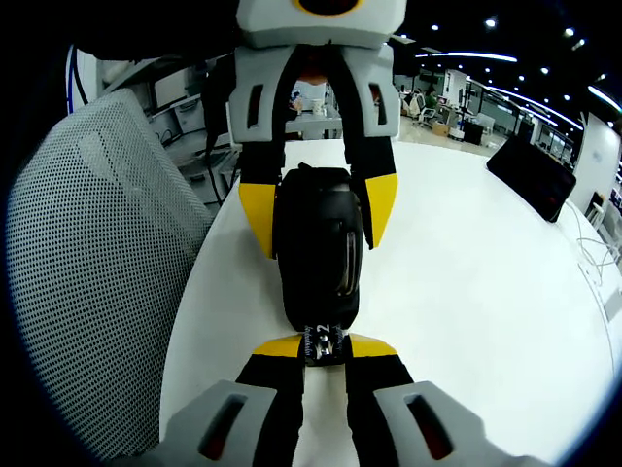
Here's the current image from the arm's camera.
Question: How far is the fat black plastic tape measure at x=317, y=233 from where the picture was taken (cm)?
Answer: 9.7 cm or so.

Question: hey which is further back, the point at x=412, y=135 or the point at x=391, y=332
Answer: That would be the point at x=412, y=135.

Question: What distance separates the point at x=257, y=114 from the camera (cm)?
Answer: Approximately 9.5 cm.

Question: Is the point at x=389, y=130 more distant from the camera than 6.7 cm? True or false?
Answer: True

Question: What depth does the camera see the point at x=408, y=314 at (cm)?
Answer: I'd estimate 13.4 cm.

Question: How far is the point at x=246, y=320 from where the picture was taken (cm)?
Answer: The point at x=246, y=320 sits about 13.4 cm away.

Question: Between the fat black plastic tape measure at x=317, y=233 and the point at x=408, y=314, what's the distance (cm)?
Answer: Best guess: 9.5 cm.

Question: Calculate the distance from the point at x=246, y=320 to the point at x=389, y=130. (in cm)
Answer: Close to 15.6 cm.

